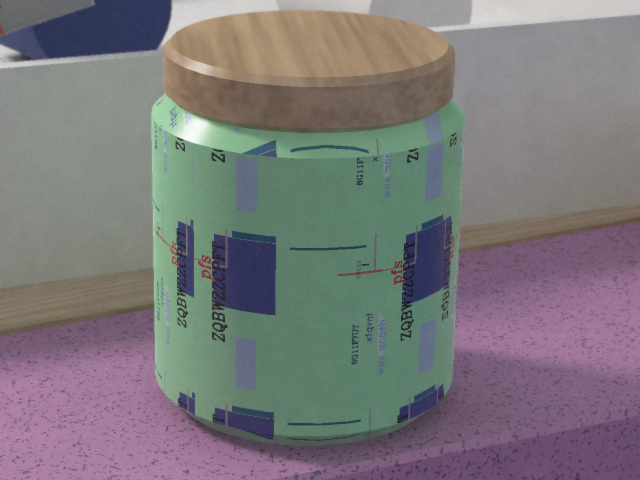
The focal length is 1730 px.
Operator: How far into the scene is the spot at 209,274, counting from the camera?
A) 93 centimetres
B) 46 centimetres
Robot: B
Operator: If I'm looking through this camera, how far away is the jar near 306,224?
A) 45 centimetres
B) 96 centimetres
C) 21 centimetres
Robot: A
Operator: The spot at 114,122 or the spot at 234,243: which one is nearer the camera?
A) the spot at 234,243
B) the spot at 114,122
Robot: A
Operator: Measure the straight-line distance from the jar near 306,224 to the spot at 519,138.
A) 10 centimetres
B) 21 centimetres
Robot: B
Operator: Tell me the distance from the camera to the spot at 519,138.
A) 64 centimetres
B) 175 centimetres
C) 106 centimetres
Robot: A
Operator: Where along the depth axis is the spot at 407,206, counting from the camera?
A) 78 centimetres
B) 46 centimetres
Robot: B
